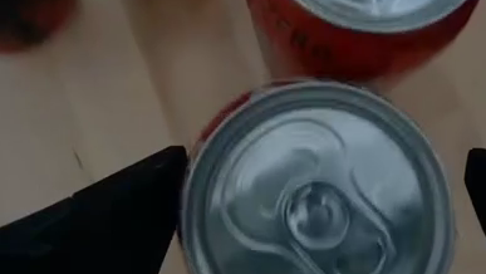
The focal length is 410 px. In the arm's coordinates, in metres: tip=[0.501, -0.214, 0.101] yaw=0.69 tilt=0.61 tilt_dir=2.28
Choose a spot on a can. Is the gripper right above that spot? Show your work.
Can: pixel (318, 230)
Going straight down, the gripper lands at: (331, 168)
Offset right in the picture ≈ -0.006 m
Offset up in the picture ≈ -0.015 m
Picture right, in the arm's axes = (cos(yaw), sin(yaw)) = (cos(0.69), sin(0.69)) = (0.771, 0.637)
Picture up, in the arm's axes = (-sin(yaw), cos(yaw)) = (-0.637, 0.771)
Move = offset right · picture right + offset up · picture up = -0.006 · (0.771, 0.637) + (-0.015) · (-0.637, 0.771) = (0.005, -0.015) m
Target = tip + move = (0.501, -0.214) + (0.005, -0.015) = (0.506, -0.229) m
Distance to move = √(0.005² + (-0.015)²) = 0.016 m
Lined up (within 0.02 m)? 0.016 < 0.02, so yes
